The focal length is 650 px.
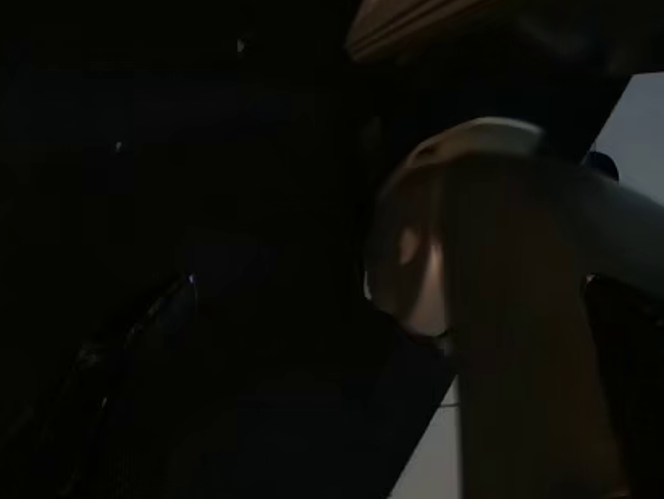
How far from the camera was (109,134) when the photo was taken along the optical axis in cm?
55.9

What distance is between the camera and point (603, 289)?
108 mm

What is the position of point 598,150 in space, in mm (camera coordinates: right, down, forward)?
(266, -98, 641)

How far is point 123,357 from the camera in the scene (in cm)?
8.7

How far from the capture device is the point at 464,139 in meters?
0.328

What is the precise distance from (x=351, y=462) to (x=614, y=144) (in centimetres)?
41.7

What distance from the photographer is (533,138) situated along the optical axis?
308 millimetres

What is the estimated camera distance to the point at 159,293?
4.16 inches

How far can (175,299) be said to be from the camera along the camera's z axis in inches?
4.21

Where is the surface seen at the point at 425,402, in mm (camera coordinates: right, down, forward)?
(93, 152, 653)

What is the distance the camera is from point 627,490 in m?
0.099
